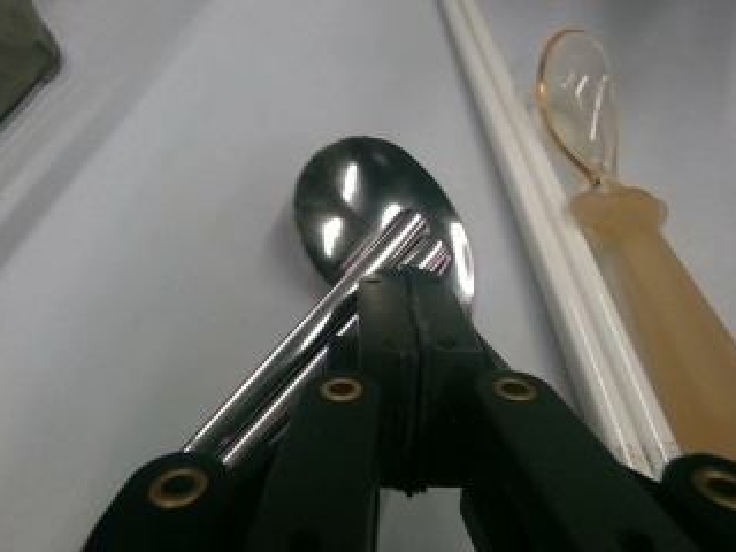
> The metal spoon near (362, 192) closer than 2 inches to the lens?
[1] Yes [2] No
[2] No
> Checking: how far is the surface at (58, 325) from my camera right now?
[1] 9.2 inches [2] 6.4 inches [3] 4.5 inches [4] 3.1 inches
[3] 4.5 inches
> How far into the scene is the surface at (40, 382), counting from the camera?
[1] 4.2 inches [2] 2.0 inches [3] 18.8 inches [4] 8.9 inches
[1] 4.2 inches
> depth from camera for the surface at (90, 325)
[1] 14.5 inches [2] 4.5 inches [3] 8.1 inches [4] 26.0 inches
[2] 4.5 inches
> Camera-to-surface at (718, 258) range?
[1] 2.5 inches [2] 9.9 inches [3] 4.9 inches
[3] 4.9 inches
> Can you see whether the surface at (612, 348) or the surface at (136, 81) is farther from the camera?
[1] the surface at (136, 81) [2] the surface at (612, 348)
[1] the surface at (136, 81)
